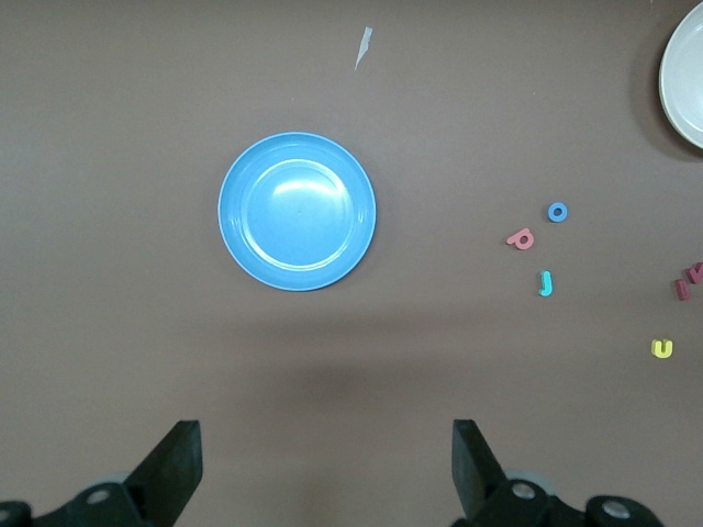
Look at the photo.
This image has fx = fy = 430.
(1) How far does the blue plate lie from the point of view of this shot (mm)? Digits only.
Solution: 552
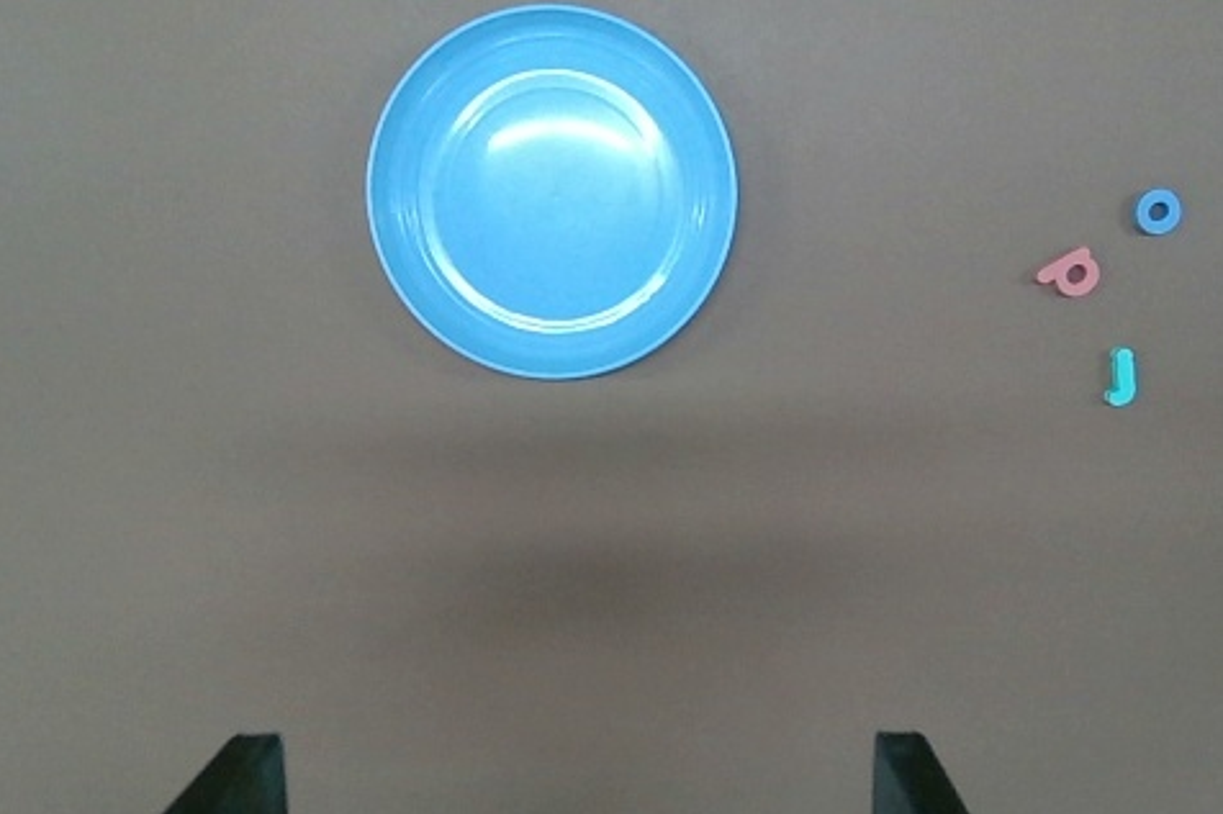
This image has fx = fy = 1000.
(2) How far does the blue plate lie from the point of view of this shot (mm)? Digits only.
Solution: 552
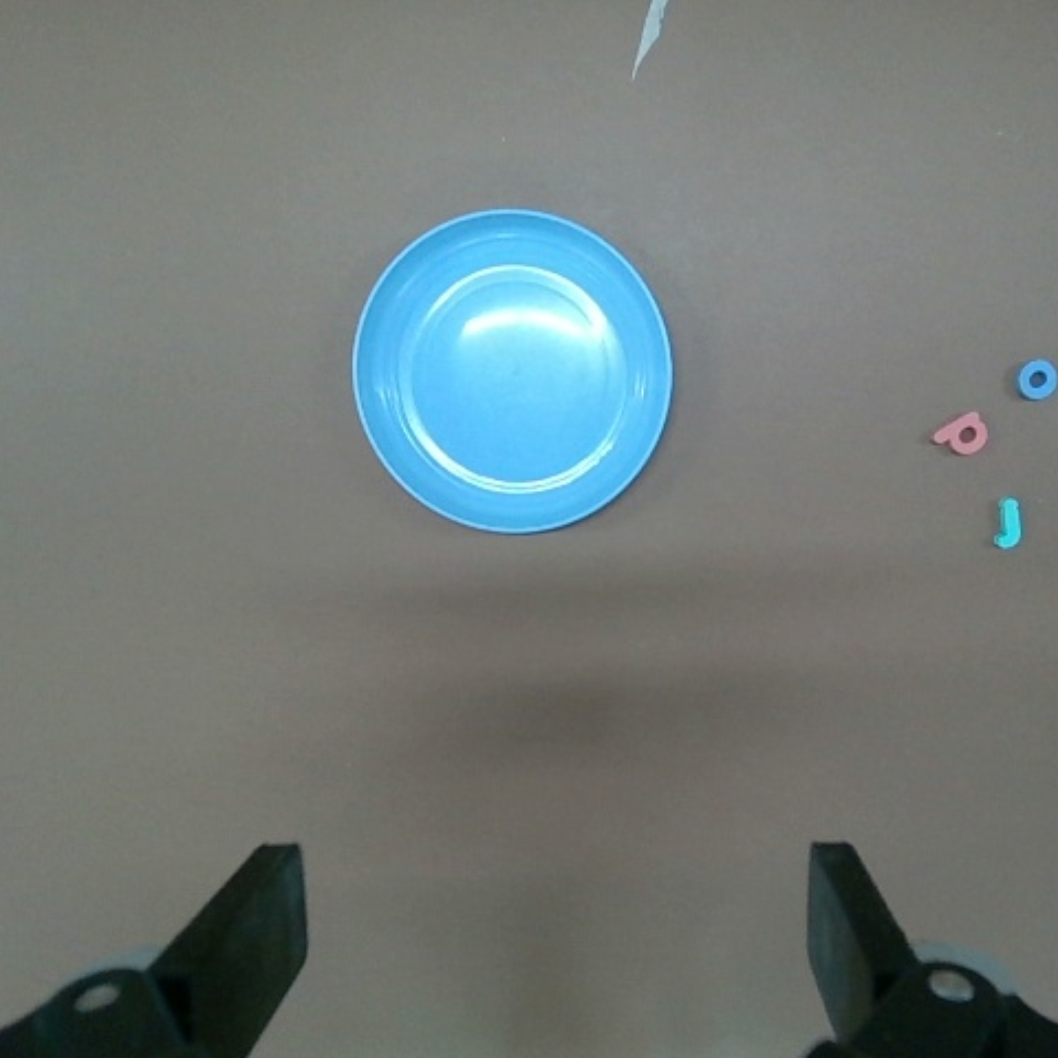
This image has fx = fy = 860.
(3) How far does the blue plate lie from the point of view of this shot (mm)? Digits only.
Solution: 548
